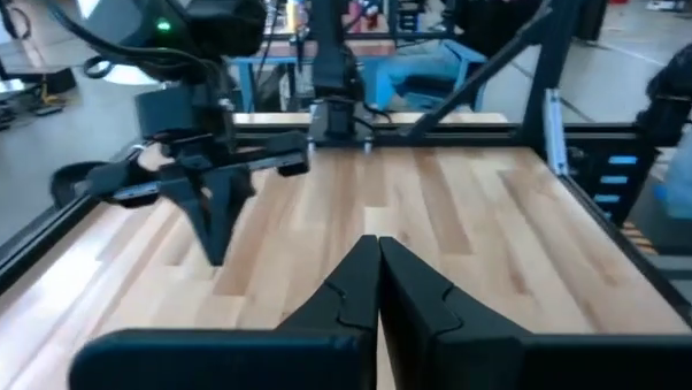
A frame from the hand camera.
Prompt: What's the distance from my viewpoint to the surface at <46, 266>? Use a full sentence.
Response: The surface at <46, 266> appears at a camera distance of 0.45 m.

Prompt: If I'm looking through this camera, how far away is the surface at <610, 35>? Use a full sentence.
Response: The distance between the camera and the surface at <610, 35> comes out to 4.66 m.

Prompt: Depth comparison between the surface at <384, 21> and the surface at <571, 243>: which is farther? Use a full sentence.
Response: Of the surface at <384, 21> and the surface at <571, 243>, the one with the larger depth is the surface at <384, 21>.

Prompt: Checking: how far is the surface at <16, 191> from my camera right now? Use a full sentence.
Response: The surface at <16, 191> has a depth from the camera of 2.30 m.

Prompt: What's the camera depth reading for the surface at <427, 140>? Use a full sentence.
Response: In camera coordinates, the surface at <427, 140> has a depth of 0.72 m.

